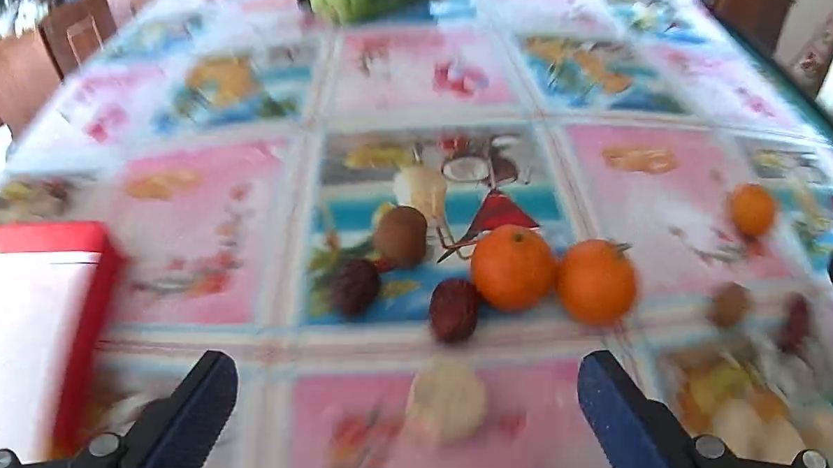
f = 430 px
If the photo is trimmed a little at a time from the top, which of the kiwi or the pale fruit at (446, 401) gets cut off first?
the kiwi

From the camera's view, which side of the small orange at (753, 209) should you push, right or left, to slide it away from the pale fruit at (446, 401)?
left

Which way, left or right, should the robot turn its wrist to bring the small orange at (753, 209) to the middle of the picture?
right

